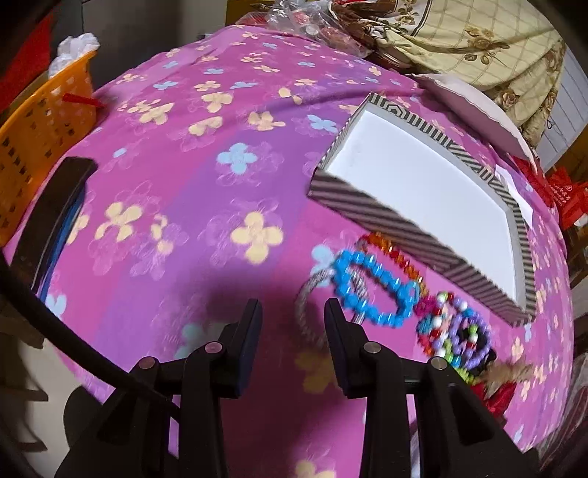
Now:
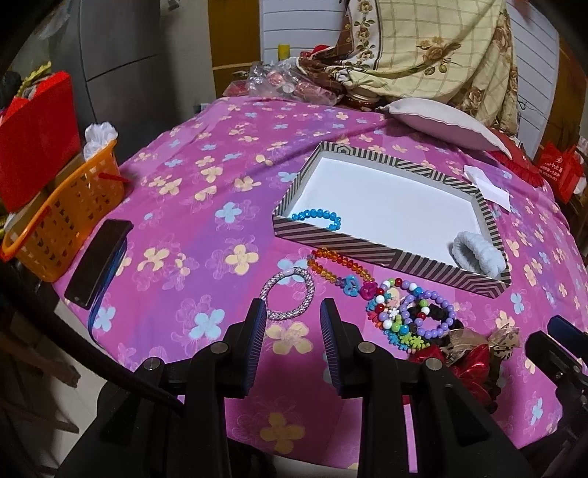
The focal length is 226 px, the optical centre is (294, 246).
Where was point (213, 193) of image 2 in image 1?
[217, 127]
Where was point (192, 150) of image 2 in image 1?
[191, 72]
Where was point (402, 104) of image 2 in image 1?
[446, 80]
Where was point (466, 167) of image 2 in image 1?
[497, 167]
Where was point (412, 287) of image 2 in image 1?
[463, 306]
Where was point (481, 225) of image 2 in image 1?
[512, 238]
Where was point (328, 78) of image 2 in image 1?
[361, 30]
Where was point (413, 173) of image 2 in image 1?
[461, 162]
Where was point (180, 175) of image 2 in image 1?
[173, 100]
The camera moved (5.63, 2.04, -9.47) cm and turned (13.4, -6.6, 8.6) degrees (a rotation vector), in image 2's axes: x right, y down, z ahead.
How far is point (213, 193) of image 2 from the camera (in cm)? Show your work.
Match in image 1: (217, 127)
Lens distortion: too large to triangulate
Estimated depth ≈ 33.7 cm
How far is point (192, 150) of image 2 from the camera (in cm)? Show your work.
Match in image 1: (191, 72)
Lens distortion: too large to triangulate
Estimated depth ≈ 46.6 cm
